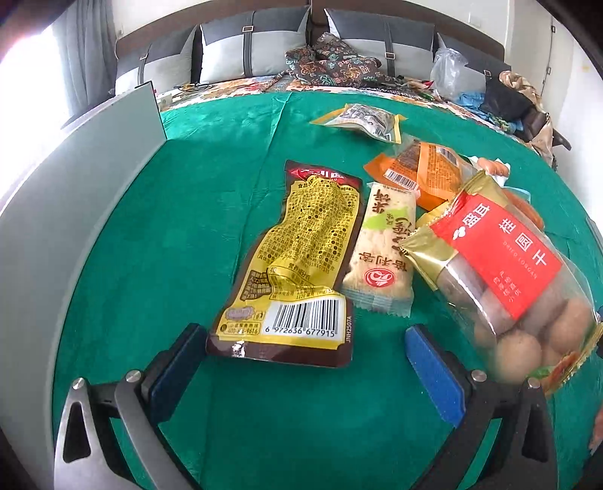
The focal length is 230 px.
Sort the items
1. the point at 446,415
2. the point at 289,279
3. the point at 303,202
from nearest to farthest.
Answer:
the point at 446,415 < the point at 289,279 < the point at 303,202

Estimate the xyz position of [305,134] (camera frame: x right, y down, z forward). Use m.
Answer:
(0.001, -0.145, 0.244)

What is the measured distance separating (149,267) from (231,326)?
85mm

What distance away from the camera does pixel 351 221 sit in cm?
14.3

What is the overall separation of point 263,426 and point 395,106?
488 mm

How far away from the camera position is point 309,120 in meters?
0.272

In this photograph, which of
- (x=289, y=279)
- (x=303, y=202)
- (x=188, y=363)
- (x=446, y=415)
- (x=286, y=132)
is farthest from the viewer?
(x=286, y=132)

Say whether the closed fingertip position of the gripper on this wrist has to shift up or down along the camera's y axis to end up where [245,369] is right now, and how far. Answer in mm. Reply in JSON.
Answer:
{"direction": "down", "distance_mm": 19}

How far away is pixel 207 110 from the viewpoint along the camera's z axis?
335 millimetres

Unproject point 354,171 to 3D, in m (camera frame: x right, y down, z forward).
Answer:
(0.045, -0.080, 0.196)

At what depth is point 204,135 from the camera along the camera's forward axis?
0.842ft

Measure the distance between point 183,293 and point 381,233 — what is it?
12.3cm

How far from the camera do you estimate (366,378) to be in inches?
3.89

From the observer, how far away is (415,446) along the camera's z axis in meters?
0.076

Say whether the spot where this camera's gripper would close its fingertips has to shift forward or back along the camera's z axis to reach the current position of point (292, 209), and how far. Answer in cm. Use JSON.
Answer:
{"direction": "forward", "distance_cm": 2.2}

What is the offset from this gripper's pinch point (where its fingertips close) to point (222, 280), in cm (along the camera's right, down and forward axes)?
(-4.8, -2.3, 0.0)

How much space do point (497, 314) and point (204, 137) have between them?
0.336 meters

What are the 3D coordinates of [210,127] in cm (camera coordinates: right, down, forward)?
(-13.2, -18.7, 27.3)

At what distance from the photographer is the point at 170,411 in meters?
0.065

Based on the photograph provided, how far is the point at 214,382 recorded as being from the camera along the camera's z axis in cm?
9.7

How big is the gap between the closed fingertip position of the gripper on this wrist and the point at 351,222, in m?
0.066

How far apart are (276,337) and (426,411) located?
0.085 meters

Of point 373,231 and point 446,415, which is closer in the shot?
point 446,415

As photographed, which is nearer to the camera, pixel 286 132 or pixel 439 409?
pixel 439 409

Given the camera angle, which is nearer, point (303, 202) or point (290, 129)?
point (303, 202)

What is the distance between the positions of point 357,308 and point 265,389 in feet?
0.206

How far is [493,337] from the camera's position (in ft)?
0.257
